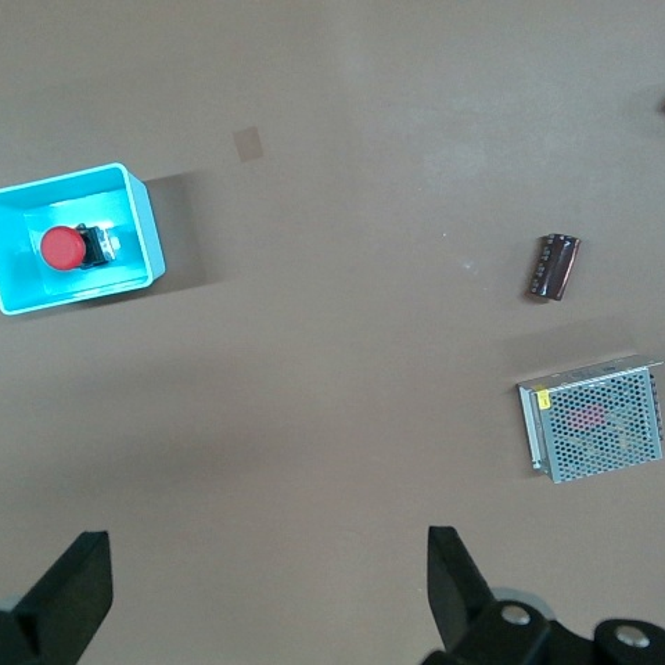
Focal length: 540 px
- Work out how much the end effector should move sideways and vertically to point at the red button.
- left by 20.1 cm; up by 11.3 cm
- What distance is the red button from the camera at?
- 46.2 cm
